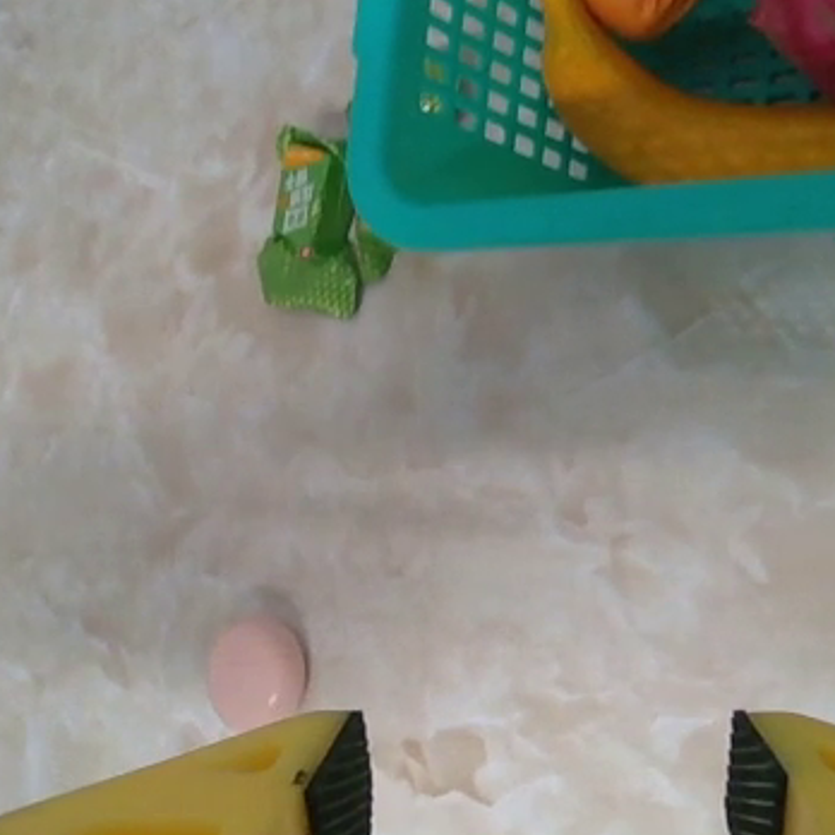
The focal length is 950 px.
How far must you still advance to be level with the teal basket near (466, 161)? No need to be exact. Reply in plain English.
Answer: Roughly 0.24 metres ahead of the tips.
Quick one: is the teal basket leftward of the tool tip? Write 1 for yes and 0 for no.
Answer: 1
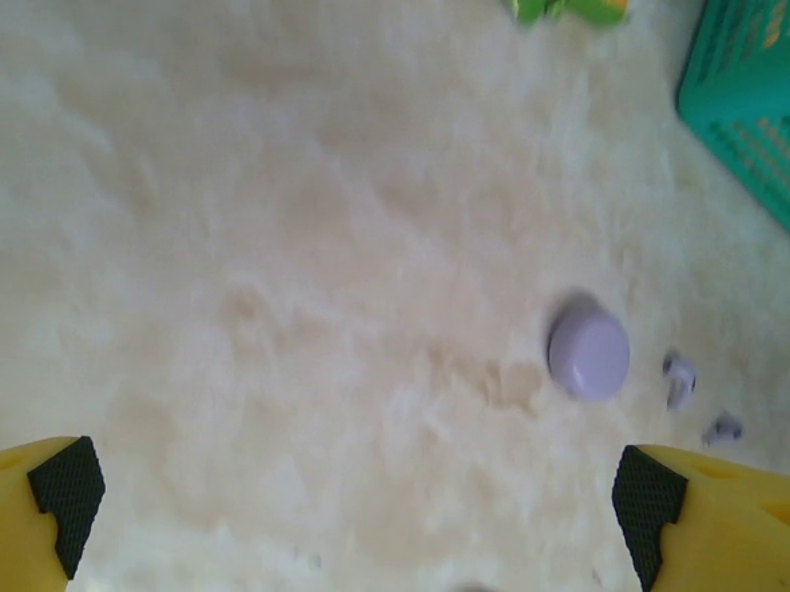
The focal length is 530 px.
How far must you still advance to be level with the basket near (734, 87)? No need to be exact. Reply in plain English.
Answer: Roughly 0.25 metres ahead of the tips.
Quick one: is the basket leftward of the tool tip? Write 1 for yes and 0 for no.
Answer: 0
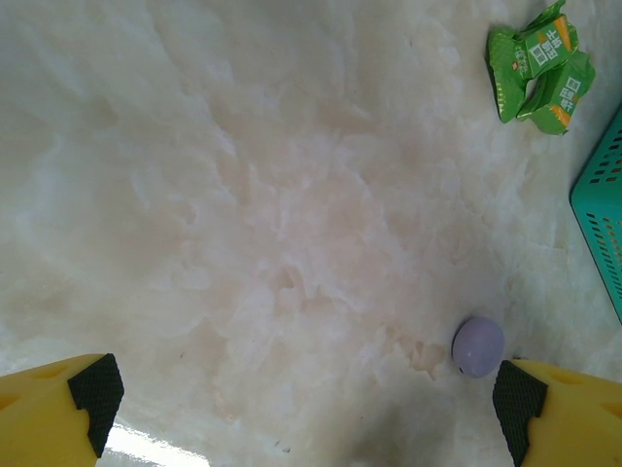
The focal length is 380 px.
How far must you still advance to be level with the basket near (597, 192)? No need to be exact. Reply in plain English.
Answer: Roughly 0.26 metres ahead of the tips.
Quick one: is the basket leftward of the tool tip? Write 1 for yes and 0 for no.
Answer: 0
